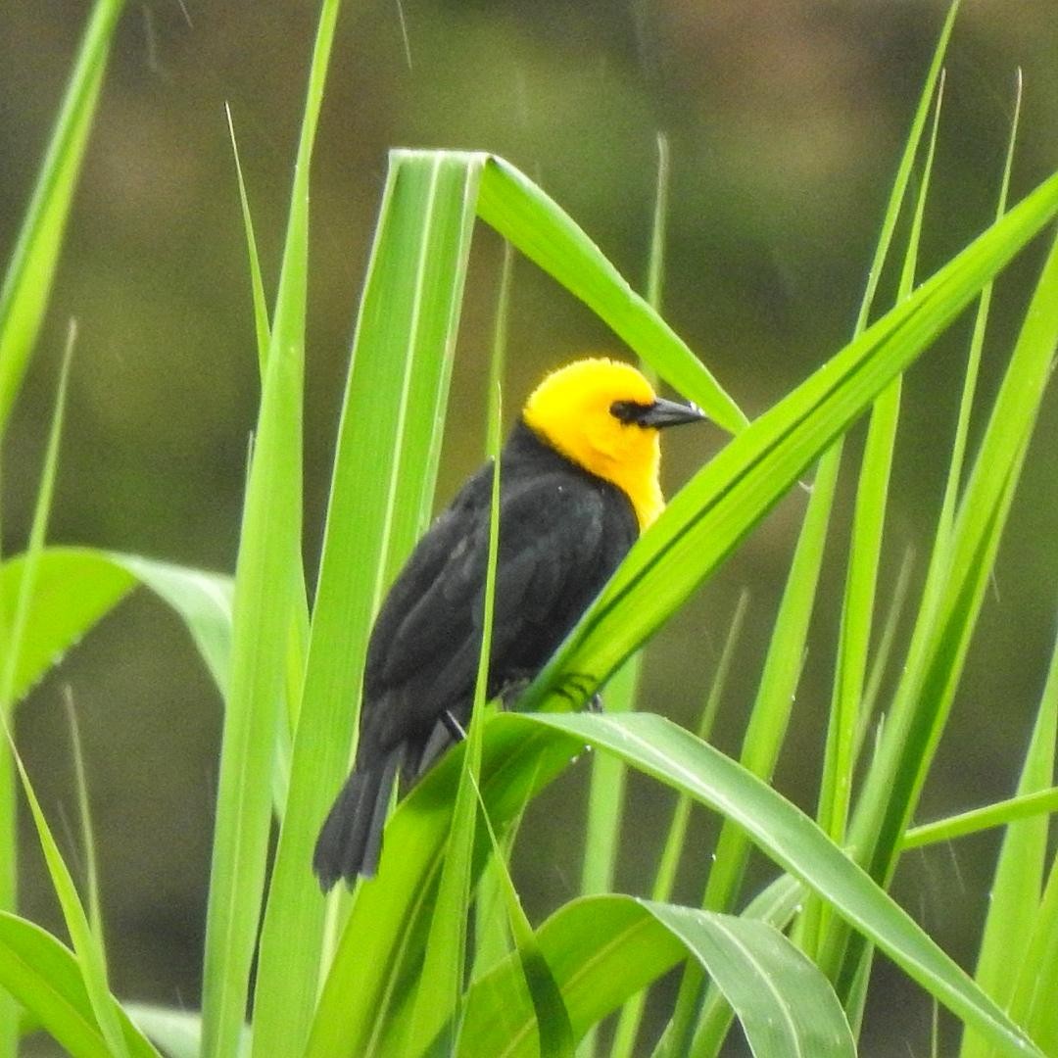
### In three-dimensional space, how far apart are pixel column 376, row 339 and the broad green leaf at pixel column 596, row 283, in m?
That's roughly 0.064 meters.

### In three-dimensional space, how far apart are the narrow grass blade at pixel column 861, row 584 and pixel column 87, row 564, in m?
That's roughly 0.272 meters.

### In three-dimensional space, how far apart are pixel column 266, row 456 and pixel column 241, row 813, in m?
That's roughly 0.101 meters.

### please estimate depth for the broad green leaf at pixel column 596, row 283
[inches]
Approximately 31.8 inches.

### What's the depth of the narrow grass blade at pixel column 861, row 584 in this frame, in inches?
Around 30.8 inches.

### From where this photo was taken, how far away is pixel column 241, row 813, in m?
It's 0.805 meters away.

